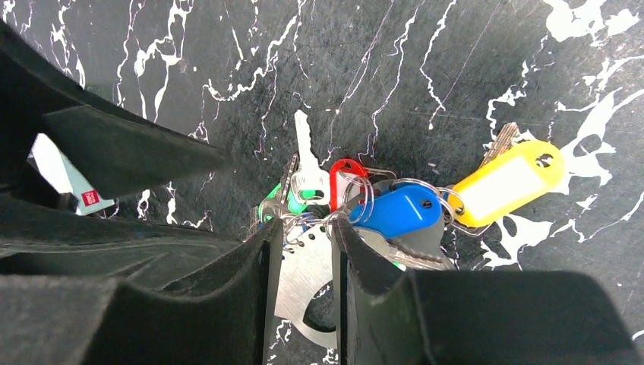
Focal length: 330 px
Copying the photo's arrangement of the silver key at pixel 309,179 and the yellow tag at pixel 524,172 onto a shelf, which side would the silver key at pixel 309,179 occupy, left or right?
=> Left
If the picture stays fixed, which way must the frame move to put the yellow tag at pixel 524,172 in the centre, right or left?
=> Right
